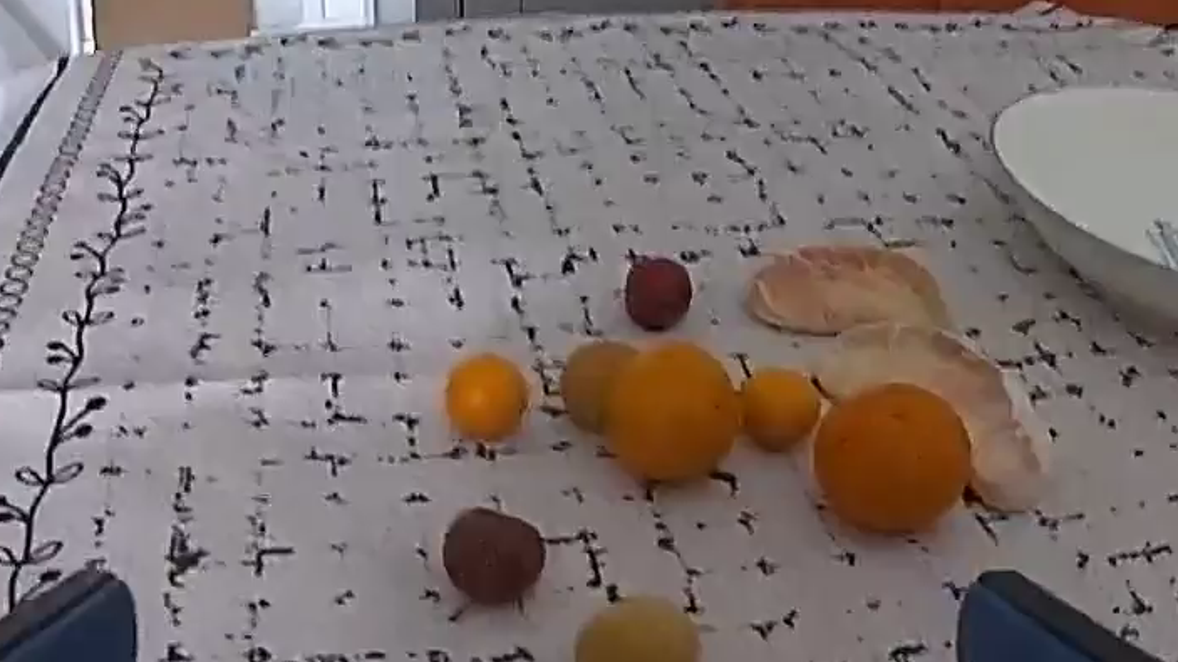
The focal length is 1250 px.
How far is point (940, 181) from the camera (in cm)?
53.7
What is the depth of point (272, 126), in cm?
57.7
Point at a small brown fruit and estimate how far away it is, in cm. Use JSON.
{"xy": [496, 553], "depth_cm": 30.5}
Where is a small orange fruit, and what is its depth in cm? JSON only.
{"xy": [887, 455], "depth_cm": 32.3}
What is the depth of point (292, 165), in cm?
53.5
